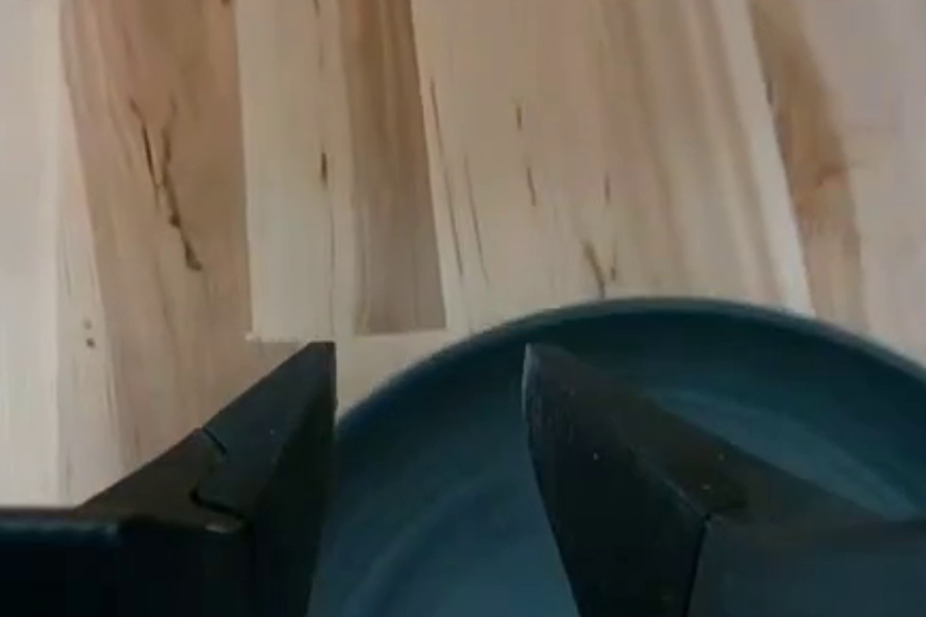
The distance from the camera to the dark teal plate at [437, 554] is 5.6 inches.
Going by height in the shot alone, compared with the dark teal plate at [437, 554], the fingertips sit higher.
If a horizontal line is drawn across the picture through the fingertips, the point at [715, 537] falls below it.
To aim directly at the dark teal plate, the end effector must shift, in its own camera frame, down.
